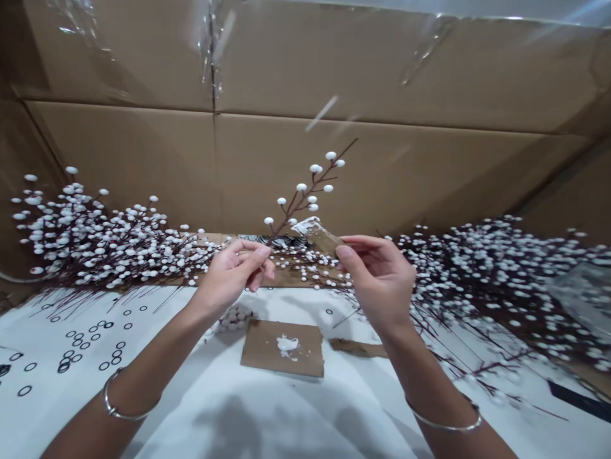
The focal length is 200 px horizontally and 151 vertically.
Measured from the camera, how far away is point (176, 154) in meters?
0.388

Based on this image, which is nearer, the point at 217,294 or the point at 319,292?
the point at 217,294

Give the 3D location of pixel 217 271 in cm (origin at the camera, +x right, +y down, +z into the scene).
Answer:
(-9.2, 5.9, 19.3)

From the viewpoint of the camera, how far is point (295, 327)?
37.8 cm

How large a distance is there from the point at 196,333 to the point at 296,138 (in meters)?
0.442

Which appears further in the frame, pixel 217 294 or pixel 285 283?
pixel 285 283

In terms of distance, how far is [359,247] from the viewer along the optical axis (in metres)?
0.256

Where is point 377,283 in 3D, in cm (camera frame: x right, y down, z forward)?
(6.8, 7.2, 22.2)

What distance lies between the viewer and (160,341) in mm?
153

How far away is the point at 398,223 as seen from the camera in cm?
64.2

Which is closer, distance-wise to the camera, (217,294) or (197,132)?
(217,294)

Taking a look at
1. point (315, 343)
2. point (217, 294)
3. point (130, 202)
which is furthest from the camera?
point (130, 202)

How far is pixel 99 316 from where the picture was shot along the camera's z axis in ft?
0.971

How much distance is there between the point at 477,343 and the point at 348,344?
257 mm

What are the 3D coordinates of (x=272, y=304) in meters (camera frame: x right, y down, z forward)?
(-0.075, 0.218, 0.429)

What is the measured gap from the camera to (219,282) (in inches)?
7.28

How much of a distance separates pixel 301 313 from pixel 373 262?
10.34 inches

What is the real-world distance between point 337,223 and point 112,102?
1.882ft

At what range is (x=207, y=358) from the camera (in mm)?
291

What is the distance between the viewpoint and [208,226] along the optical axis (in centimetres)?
49.9

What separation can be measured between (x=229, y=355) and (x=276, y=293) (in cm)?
18.3

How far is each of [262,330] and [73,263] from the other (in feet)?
1.467

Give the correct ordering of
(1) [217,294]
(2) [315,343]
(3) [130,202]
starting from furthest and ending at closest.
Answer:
(3) [130,202]
(2) [315,343]
(1) [217,294]
